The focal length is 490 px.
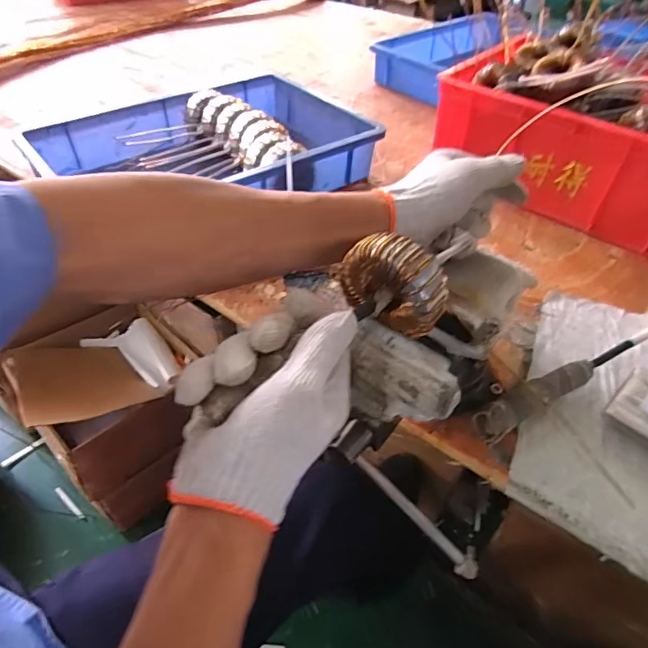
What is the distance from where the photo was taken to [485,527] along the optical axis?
1.135 metres

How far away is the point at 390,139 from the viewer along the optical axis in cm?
90.5

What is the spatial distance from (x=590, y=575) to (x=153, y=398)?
0.841m

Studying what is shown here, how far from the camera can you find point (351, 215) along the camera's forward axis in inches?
14.54

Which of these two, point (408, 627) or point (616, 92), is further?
point (408, 627)

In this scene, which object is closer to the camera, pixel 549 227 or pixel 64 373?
pixel 549 227

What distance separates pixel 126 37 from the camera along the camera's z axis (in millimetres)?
1239

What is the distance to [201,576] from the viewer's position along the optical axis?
247 millimetres

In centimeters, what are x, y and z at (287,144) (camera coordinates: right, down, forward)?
(-4.8, -23.7, 64.4)

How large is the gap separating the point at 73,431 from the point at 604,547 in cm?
83.8

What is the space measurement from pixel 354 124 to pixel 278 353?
1.799ft

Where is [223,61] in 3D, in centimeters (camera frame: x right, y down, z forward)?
(-23.0, -59.9, 111.2)

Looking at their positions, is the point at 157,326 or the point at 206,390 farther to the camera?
the point at 157,326

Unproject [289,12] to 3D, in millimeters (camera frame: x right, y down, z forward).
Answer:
(-103, -916, 1433)

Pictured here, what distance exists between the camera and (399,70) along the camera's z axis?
93.4cm

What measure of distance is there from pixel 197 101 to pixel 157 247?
551 millimetres

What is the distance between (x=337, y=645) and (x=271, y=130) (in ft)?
3.145

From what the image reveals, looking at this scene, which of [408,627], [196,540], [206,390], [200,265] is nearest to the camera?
[196,540]

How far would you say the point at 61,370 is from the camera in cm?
104.6

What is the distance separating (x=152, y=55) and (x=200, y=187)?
1036 millimetres

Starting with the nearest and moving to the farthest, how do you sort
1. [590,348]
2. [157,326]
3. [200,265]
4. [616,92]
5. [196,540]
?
[196,540], [200,265], [590,348], [616,92], [157,326]

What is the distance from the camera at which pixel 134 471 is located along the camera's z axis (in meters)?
1.031

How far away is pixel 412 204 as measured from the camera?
37.6 cm
